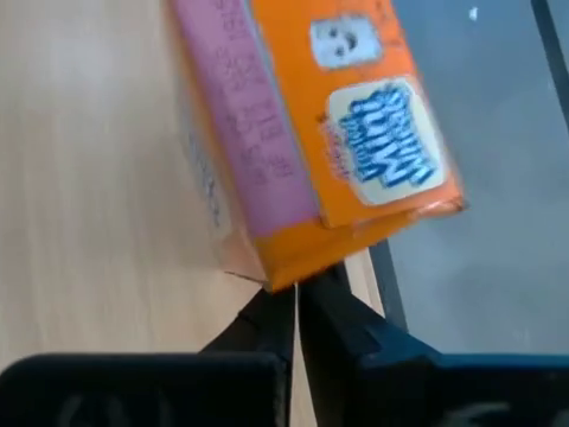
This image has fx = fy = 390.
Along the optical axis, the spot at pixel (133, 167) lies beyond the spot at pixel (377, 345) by 0.117 metres.
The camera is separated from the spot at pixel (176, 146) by 0.186 metres.
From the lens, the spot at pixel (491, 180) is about 1.260 metres away.
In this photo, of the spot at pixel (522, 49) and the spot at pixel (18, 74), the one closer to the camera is the spot at pixel (18, 74).
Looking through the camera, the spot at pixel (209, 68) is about 0.068 metres away.
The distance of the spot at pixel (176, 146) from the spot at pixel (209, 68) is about 0.124 metres.
